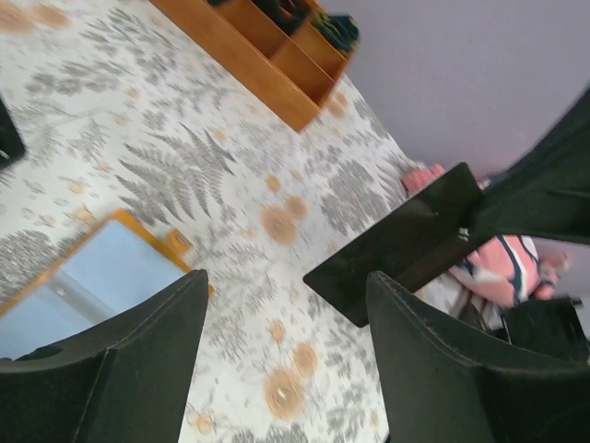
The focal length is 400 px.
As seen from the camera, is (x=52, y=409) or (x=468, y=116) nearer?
(x=52, y=409)

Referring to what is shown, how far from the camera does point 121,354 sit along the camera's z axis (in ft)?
0.242

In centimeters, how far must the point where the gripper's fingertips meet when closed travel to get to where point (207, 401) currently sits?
20.2

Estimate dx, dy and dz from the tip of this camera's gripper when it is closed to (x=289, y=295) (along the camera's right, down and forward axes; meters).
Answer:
(-0.002, 0.055, 0.250)

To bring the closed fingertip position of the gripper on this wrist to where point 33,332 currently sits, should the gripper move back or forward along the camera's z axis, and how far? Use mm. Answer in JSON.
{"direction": "forward", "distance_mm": 92}

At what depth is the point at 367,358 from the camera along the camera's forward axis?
1.393 feet

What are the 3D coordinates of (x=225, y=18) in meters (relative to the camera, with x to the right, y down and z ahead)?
(-0.089, -0.258, 0.504)

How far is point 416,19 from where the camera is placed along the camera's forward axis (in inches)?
25.93

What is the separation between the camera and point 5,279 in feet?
0.842

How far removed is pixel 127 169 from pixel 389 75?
1.751 feet

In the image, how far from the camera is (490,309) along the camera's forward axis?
63.3cm

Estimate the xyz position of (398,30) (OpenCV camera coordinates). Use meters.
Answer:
(0.178, -0.327, 0.680)

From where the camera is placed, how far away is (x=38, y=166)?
0.996ft

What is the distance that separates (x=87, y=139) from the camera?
1.115 ft

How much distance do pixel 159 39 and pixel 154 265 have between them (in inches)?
11.36

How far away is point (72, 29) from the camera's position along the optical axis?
386mm

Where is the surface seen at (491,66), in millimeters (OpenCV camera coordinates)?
(314, -246, 630)

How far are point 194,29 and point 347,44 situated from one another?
9.94 inches

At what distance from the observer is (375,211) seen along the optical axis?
0.567 metres

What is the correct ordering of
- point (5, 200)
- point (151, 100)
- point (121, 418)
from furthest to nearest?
point (151, 100) > point (5, 200) > point (121, 418)

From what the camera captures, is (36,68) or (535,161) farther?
(36,68)

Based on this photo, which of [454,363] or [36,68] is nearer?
[454,363]

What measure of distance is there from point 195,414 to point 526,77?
2.135 ft

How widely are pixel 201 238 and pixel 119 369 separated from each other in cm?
29.8

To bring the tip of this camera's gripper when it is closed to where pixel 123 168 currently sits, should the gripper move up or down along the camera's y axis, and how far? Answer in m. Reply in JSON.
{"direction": "up", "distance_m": 0.067}

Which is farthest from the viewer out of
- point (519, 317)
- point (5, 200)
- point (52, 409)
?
point (519, 317)

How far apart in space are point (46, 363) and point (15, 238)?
26.1 centimetres
